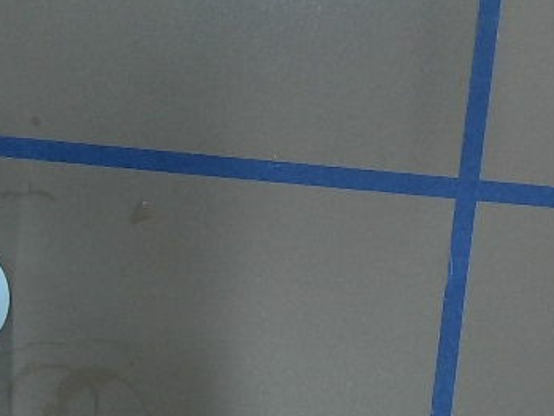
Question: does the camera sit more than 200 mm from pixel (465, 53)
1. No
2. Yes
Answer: 2. Yes

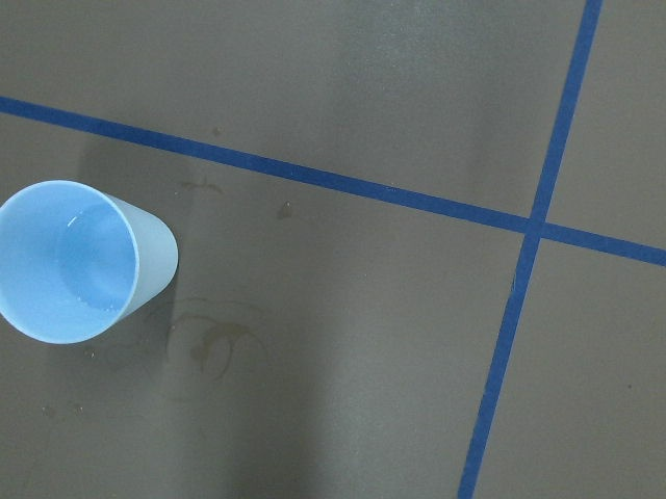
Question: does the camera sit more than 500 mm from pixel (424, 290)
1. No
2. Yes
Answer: 1. No

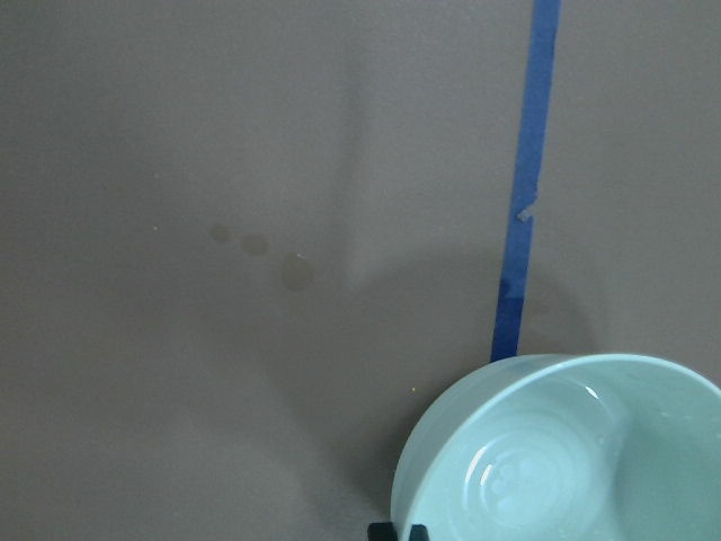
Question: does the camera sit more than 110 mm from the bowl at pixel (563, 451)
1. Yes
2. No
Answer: 1. Yes

